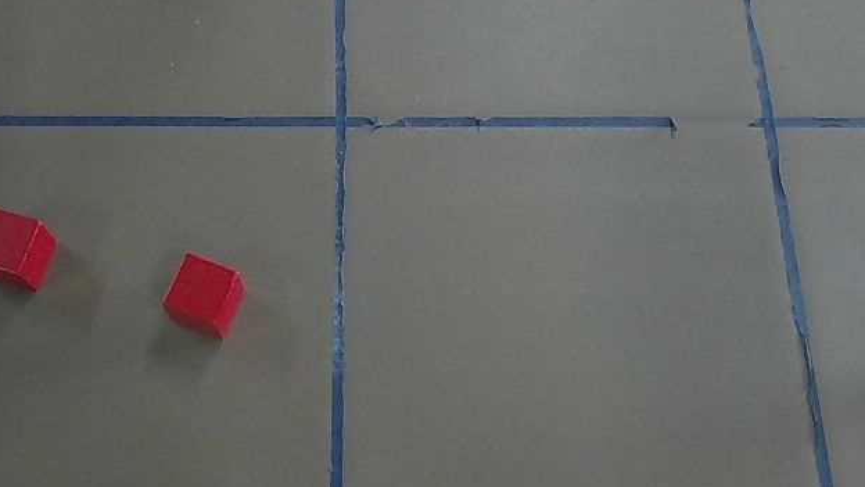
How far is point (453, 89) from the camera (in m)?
0.91
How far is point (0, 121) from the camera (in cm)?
89.5
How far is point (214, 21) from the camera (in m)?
0.93
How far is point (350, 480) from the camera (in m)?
0.78
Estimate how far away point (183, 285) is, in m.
0.79
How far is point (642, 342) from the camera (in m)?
0.83
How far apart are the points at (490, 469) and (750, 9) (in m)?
0.52
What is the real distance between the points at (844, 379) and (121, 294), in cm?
61.9
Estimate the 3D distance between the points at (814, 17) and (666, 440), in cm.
44.8
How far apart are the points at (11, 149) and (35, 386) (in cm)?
22.5
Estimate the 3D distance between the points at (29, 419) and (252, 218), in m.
0.25
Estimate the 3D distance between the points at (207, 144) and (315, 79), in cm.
11.9
